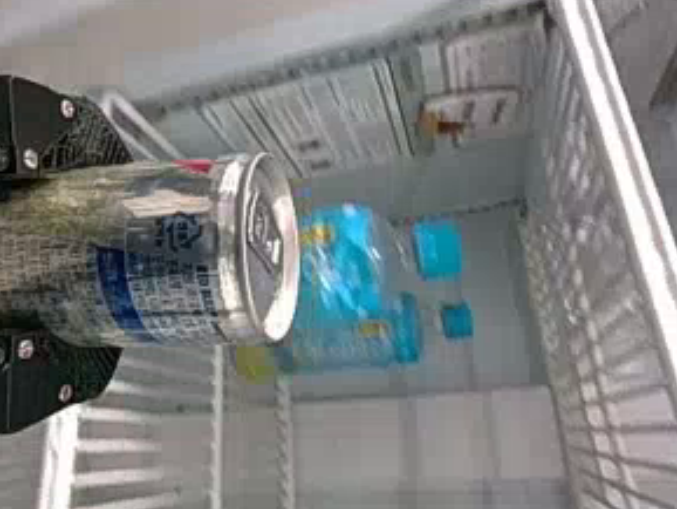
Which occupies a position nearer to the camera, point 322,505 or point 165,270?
point 165,270

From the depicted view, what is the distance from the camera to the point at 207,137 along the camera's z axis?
0.404 metres

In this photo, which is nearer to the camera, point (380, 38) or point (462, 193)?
point (380, 38)

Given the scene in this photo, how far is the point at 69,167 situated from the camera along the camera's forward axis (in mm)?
140

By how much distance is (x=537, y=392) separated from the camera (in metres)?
0.511

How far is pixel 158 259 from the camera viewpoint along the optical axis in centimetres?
11.9

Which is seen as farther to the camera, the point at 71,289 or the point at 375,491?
the point at 375,491

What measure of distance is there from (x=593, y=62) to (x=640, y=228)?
0.271ft

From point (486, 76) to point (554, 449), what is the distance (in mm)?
346

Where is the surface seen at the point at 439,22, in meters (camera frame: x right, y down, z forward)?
(0.060, -0.141, 0.313)

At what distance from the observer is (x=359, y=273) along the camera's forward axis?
264 millimetres

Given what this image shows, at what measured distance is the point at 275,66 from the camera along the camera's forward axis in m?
0.337

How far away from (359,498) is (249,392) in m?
0.157

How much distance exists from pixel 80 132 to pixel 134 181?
33mm

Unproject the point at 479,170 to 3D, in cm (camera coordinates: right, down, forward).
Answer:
(12.9, -7.9, 48.8)

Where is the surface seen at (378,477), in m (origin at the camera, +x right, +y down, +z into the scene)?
(0.039, 0.228, 0.527)

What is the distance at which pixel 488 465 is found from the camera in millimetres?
503

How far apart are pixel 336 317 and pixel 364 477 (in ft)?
1.080

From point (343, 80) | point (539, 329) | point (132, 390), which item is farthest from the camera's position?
point (539, 329)

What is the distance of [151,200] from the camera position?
124 millimetres

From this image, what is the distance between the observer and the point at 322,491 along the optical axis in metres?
0.537

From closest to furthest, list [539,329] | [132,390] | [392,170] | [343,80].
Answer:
[132,390], [343,80], [392,170], [539,329]

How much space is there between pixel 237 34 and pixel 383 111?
5.15 inches
